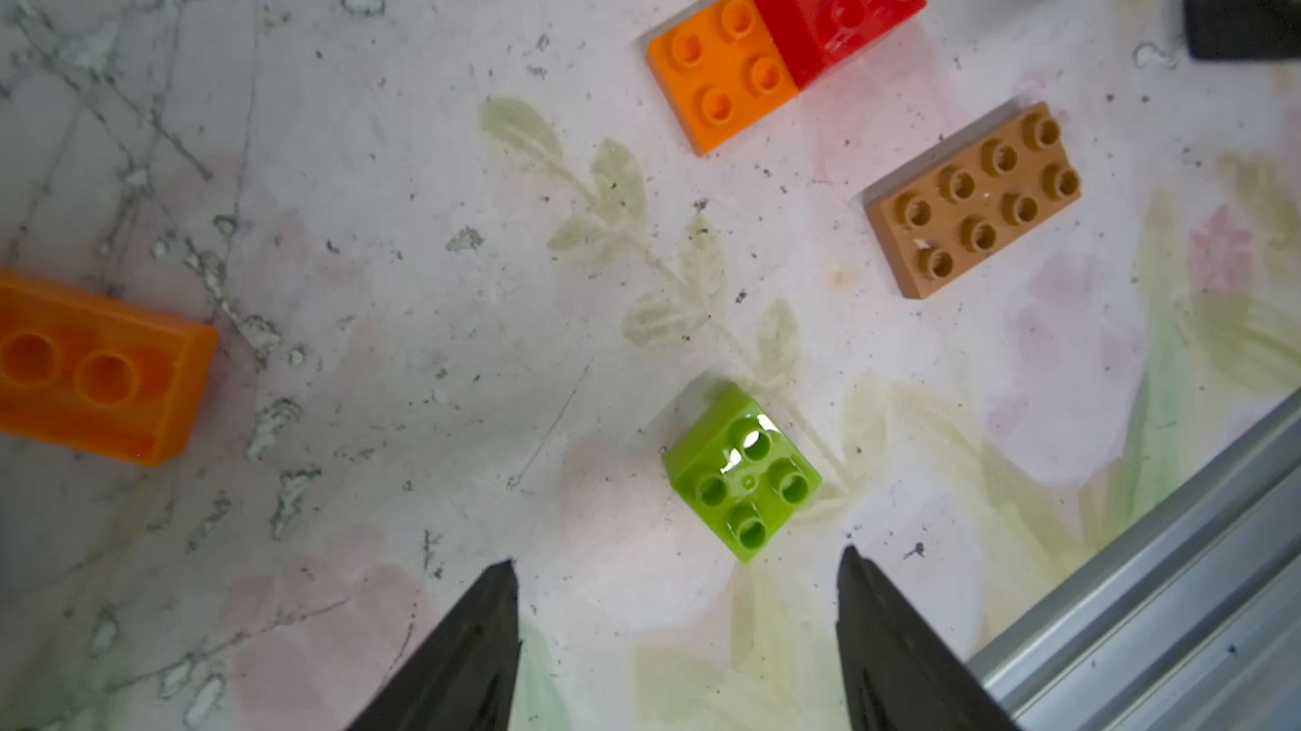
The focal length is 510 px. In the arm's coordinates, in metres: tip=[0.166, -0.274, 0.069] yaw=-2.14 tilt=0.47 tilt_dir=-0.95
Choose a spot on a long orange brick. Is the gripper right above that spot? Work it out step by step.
Long orange brick: pixel (83, 366)
Where the gripper would land: (643, 474)
Gap right in the image ≈ -0.131 m
Gap up in the image ≈ 0.036 m
Image right, in the arm's axes = (cos(yaw), sin(yaw)) = (cos(-2.14), sin(-2.14)) = (-0.539, -0.842)
Image up, in the arm's axes = (-sin(yaw), cos(yaw)) = (0.842, -0.539)
Move = gap right × image right + gap up × image up = -0.131 × (-0.539, -0.842) + 0.036 × (0.842, -0.539) = (0.101, 0.091) m
Goal = tip + move = (0.166, -0.274) + (0.101, 0.091) = (0.267, -0.183) m
Length of the move = √(0.101² + 0.091²) = 0.136 m
Lined up (within 0.02 m)? 0.136 ≥ 0.02, so no
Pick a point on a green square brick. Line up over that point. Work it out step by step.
Green square brick: pixel (743, 471)
Where the gripper would land: (643, 474)
Gap right in the image ≈ 0.025 m
Gap up in the image ≈ 0.006 m
Image right, in the arm's axes = (cos(yaw), sin(yaw)) = (cos(-2.14), sin(-2.14)) = (-0.539, -0.842)
Image up, in the arm's axes = (-sin(yaw), cos(yaw)) = (0.842, -0.539)
Move = gap right × image right + gap up × image up = 0.025 × (-0.539, -0.842) + 0.006 × (0.842, -0.539) = (-0.008, -0.024) m
Goal = tip + move = (0.166, -0.274) + (-0.008, -0.024) = (0.158, -0.298) m
Length of the move = √((-0.008)² + (-0.024)²) = 0.025 m
Already lined up (within 0.02 m)? 0.025 ≥ 0.02, so no
